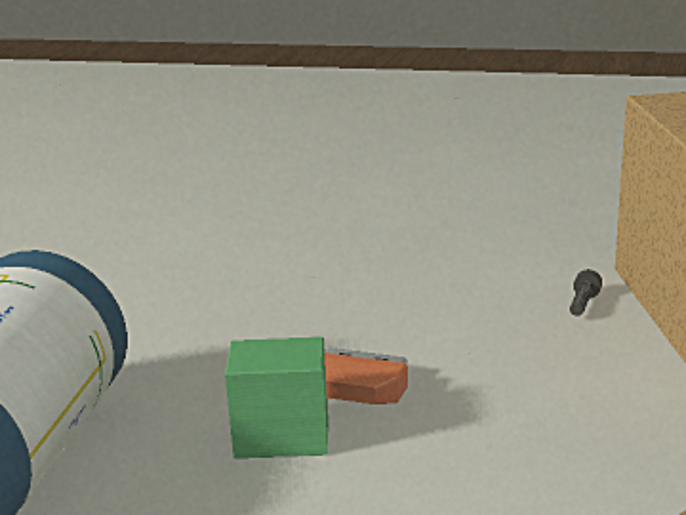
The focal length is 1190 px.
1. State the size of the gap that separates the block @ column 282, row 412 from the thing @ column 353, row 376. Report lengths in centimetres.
~1.1 centimeters
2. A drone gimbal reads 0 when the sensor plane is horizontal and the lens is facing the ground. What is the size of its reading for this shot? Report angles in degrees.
~67°
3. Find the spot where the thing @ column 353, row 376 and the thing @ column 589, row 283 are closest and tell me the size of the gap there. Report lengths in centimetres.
~8.0 centimeters
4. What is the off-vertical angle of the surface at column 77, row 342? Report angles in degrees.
~25°
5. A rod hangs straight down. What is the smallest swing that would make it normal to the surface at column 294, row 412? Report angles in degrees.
~90°
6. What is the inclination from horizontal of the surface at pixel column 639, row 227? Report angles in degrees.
~90°
